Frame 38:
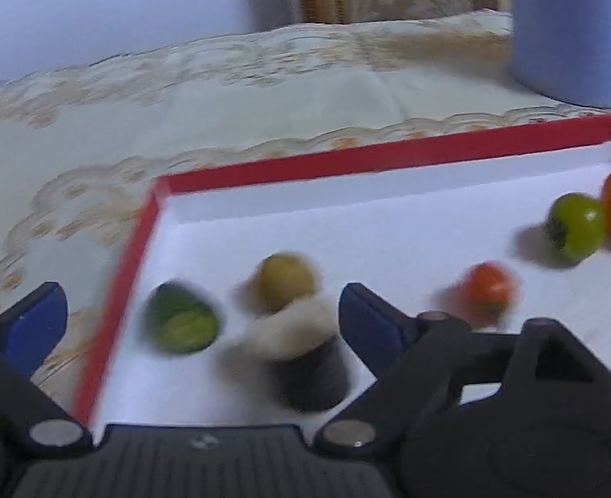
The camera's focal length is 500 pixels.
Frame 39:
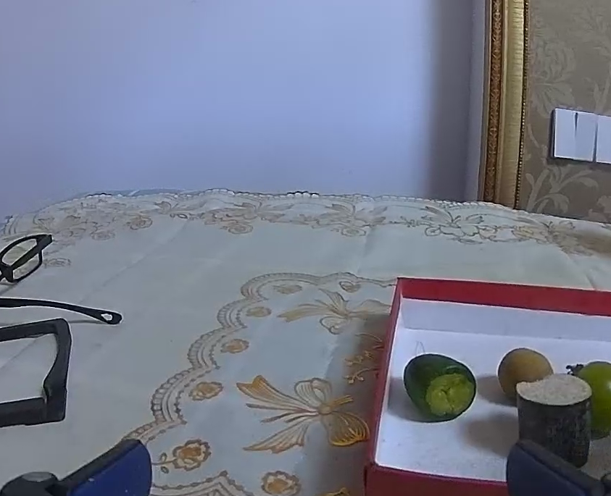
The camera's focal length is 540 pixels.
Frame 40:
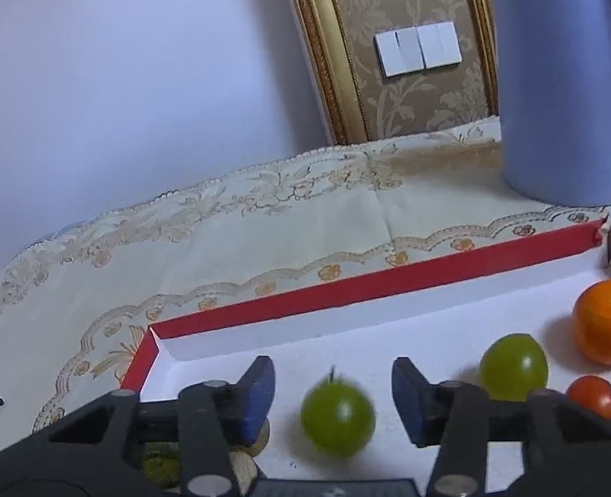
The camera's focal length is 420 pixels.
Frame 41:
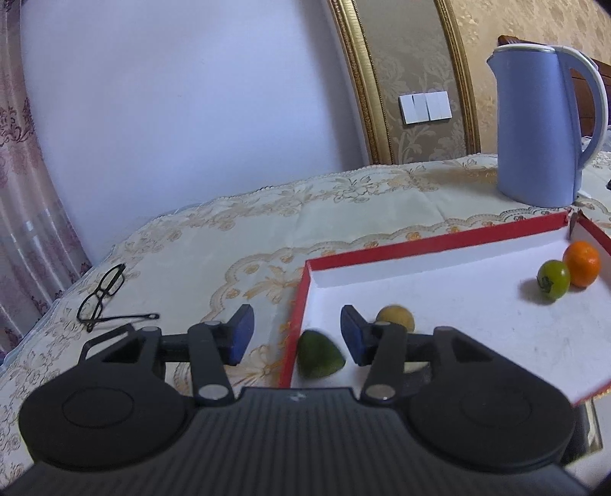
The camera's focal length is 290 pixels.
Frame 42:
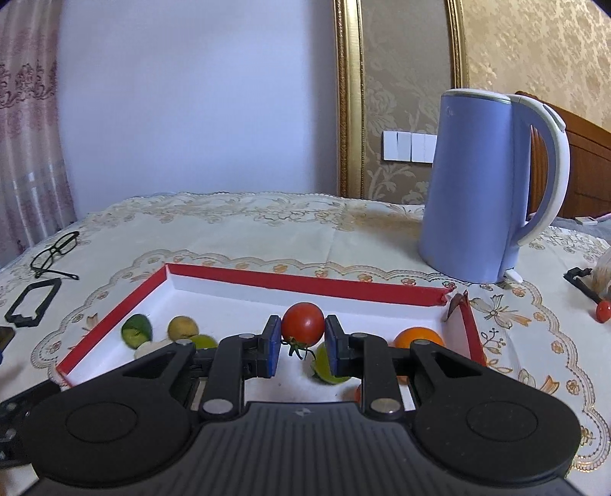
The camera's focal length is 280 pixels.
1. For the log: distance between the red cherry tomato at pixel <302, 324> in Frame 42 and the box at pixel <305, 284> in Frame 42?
About 14.1 cm.
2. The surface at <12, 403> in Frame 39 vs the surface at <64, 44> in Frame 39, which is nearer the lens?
The surface at <12, 403> in Frame 39 is the nearer one.
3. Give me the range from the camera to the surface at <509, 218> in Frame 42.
The surface at <509, 218> in Frame 42 sits about 26.6 cm away.
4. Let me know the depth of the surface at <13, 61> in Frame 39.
Approximately 95.5 cm.
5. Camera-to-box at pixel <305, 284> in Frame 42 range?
That's 27.3 cm.
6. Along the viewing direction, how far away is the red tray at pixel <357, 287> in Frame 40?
24.7 cm, roughly.
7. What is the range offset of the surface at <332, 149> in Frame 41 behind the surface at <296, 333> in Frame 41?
Something like 68.6 cm.
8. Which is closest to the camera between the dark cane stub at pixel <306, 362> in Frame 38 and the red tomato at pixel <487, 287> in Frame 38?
The dark cane stub is the nearer one.
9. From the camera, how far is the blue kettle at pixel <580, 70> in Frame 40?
It's 25.0 cm away.
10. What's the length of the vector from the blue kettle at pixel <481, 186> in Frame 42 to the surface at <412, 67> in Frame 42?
My estimate is 63.0 cm.
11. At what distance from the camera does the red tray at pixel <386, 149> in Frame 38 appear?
Depth: 28.1 cm.
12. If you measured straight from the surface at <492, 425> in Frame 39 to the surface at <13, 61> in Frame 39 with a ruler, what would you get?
Roughly 110.4 cm in a straight line.
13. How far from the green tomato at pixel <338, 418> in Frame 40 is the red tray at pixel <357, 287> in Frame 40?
Straight line: 9.7 cm.
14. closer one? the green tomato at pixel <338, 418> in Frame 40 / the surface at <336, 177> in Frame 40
The nearer one is the green tomato at pixel <338, 418> in Frame 40.
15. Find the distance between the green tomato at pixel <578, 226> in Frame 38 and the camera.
Approximately 22.0 cm.
